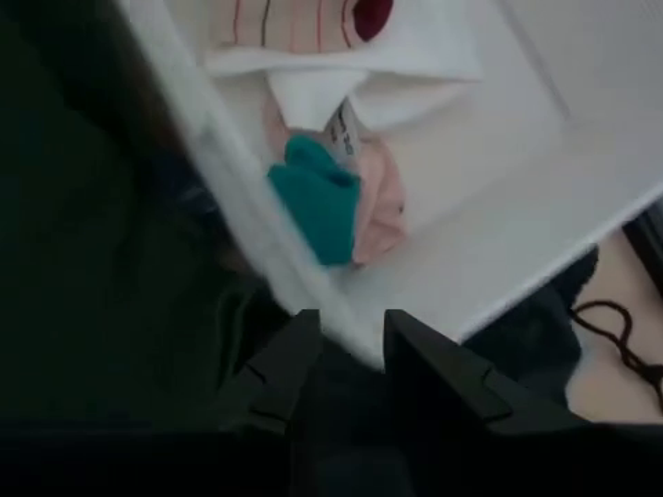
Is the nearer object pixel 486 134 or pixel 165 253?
pixel 165 253

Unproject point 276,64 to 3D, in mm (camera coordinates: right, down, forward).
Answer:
(-41, -138, 335)

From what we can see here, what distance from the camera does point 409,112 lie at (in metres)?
0.37

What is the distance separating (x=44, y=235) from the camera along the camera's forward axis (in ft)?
0.67

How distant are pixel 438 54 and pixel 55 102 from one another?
285 millimetres

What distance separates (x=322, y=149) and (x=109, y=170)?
0.546ft

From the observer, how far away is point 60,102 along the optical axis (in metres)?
0.19

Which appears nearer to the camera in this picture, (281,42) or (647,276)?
(281,42)

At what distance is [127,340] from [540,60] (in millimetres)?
428

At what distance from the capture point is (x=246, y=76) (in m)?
0.35

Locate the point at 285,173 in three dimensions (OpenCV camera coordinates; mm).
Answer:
(-33, -53, 315)

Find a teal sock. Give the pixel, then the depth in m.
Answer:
[321,207], 0.323 m

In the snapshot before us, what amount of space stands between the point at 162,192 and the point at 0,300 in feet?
0.33

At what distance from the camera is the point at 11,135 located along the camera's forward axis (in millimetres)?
176

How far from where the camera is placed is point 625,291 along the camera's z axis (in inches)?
17.34

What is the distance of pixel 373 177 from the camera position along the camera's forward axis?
1.155 feet

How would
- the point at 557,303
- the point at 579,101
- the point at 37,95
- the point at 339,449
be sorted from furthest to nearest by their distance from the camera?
the point at 579,101
the point at 557,303
the point at 339,449
the point at 37,95

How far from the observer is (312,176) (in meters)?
0.32
